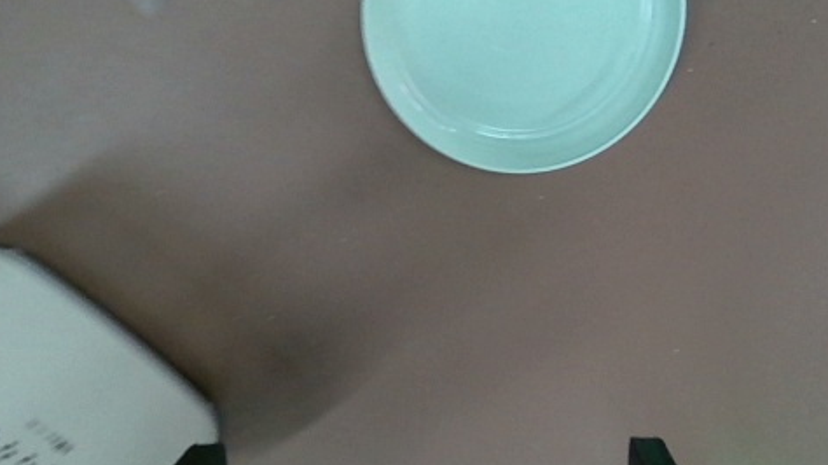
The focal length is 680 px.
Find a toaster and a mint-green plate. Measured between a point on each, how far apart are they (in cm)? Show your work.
Toaster: pixel (37, 402), depth ≈ 43.2 cm
Mint-green plate: pixel (521, 9), depth ≈ 43.1 cm
Difference in the image plane ≈ 40.0 cm
Depth difference = 43.2 − 43.1 = 0.1 cm
Total distance = √(difference in the image plane² + depth difference²) = √(40.0² + 0.1²) = 40.0 cm
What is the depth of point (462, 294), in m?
0.530
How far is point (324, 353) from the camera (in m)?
0.554
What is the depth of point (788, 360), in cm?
56.1
